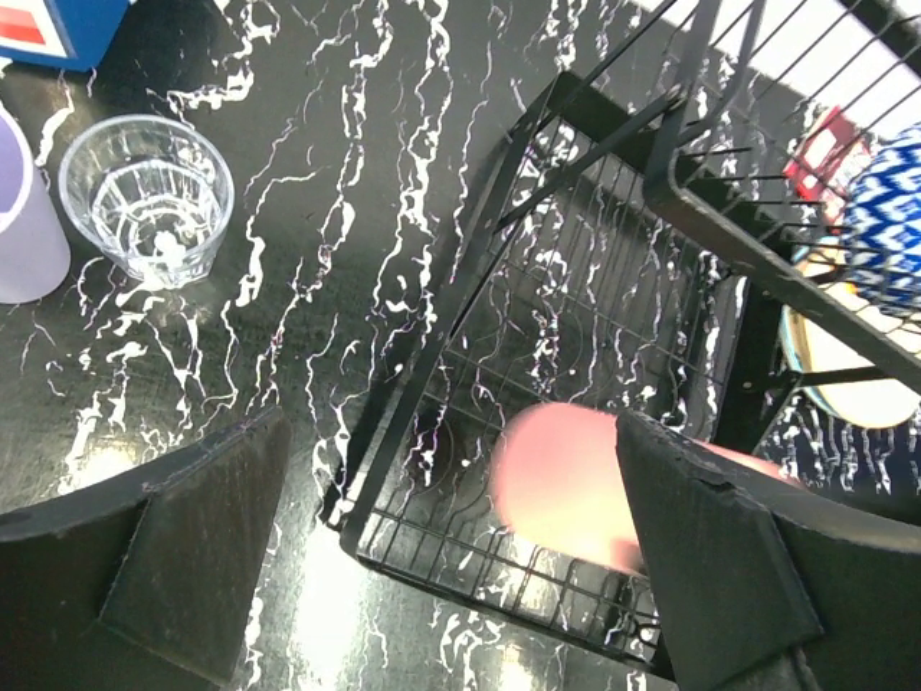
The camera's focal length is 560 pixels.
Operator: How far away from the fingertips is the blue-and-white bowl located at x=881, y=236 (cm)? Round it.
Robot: roughly 30cm
